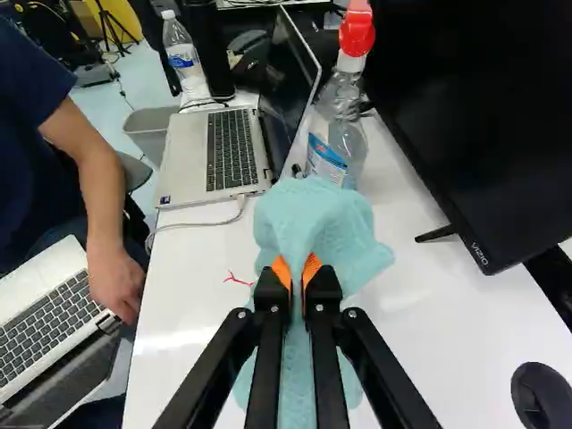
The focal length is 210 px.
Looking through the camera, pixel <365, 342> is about 10.6 cm away.
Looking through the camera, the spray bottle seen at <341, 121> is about 30.2 cm away.
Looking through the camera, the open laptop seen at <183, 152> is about 47.5 cm away.
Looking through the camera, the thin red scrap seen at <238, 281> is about 32.9 cm away.
